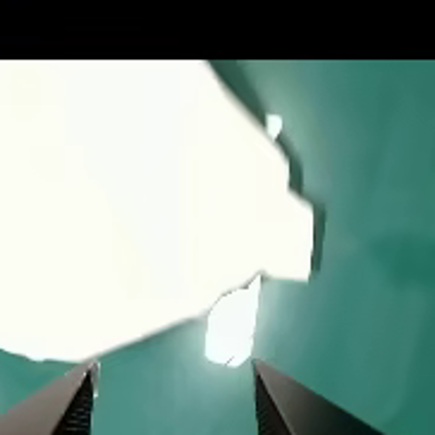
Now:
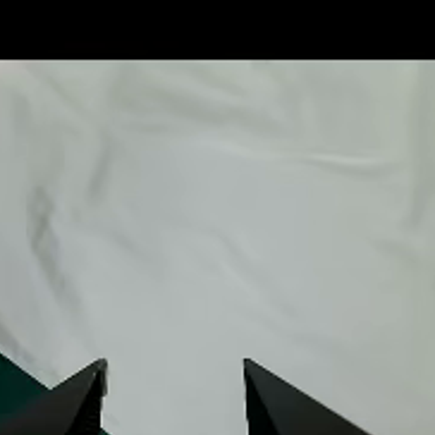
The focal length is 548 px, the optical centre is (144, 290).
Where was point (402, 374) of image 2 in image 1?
out of view
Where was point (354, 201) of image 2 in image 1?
out of view
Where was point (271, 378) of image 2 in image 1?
on the gripper
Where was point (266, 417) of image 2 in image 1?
on the gripper
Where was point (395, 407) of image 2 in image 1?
out of view
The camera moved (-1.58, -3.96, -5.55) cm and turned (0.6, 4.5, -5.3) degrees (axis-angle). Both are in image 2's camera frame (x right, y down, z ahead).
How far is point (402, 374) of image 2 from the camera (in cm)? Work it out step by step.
Same point in image 1: out of view, so can't triangulate
Depth ≈ 36.3 cm
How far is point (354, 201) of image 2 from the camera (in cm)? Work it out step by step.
Same point in image 1: out of view, so can't triangulate
Depth ≈ 36.2 cm
